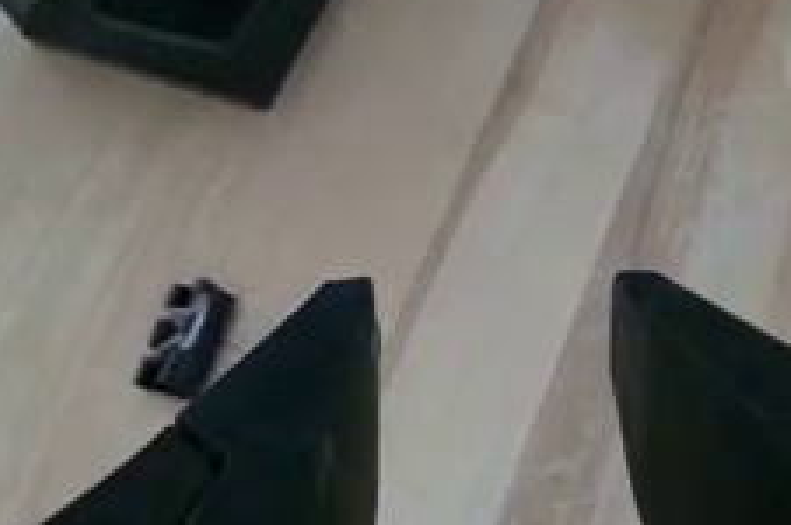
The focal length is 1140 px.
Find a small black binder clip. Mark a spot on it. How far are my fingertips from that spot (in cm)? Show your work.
Where the fingertips would meet: at (485, 312), depth ≈ 11.0 cm
Small black binder clip: at (190, 330), depth ≈ 32.6 cm
Ahead = object depth - fingertip depth = 32.6 - 11.0 = 21.6 cm
Right of the fingertips ≈ -6.5 cm
Down from the fingertips ≈ 4.3 cm
Straight-line distance = √(ahead² + right² + down²) = √(21.6² + (-6.5)² + 4.3²) = 23.0 cm
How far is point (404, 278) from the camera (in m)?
0.332
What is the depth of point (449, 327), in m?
0.321
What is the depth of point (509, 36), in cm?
36.7
